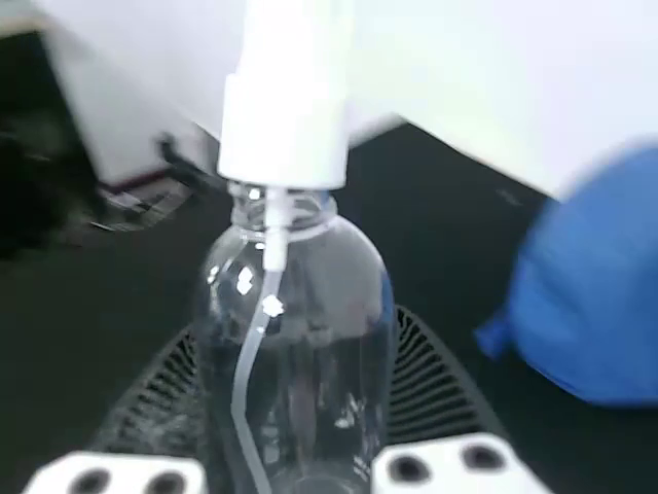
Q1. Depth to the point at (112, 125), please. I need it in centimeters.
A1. 166.3 cm or so.

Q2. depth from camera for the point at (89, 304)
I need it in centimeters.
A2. About 37.3 cm from the camera.

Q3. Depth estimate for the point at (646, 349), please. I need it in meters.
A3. About 0.248 m.

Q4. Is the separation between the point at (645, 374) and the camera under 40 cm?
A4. Yes.

